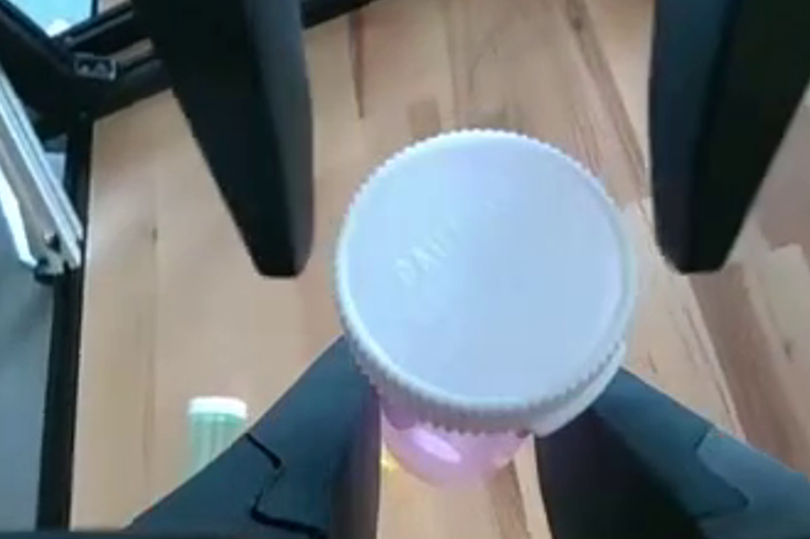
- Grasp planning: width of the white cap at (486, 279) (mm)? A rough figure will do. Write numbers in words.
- Twenty-five millimetres
